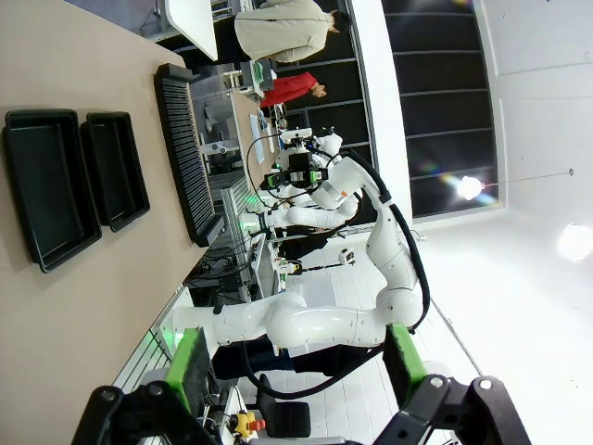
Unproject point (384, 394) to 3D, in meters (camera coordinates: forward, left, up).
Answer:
(2.760, -0.812, -1.547)

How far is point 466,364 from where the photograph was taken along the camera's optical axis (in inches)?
112.57

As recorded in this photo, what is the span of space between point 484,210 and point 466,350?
12.102 feet

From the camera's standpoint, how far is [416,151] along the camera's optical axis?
557.5 cm

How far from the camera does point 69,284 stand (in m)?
0.37

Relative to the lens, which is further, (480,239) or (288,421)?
(480,239)

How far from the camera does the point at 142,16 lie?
89.46 inches

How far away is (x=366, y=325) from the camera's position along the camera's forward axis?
838 mm

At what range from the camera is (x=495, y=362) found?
2734 millimetres

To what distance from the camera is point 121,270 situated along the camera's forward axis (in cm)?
51.2

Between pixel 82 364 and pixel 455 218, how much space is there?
6299 mm

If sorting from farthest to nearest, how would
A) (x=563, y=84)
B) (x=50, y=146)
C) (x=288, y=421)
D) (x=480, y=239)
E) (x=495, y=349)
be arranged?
1. (x=480, y=239)
2. (x=563, y=84)
3. (x=495, y=349)
4. (x=288, y=421)
5. (x=50, y=146)

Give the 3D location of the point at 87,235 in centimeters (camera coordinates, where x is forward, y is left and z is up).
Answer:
(40.6, 29.5, -1.2)

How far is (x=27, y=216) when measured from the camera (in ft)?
0.94

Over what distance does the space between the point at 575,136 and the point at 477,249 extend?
235.1 cm

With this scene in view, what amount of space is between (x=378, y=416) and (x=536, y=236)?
13.023 ft

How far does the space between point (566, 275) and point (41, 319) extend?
5047mm

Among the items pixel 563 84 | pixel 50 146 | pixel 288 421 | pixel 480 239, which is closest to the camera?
pixel 50 146

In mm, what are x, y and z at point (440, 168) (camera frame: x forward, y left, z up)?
(5655, -2609, 1071)

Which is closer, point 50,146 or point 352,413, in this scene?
point 50,146

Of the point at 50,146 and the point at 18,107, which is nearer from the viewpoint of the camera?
the point at 18,107

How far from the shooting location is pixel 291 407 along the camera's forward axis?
2.65m

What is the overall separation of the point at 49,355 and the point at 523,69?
6.18m
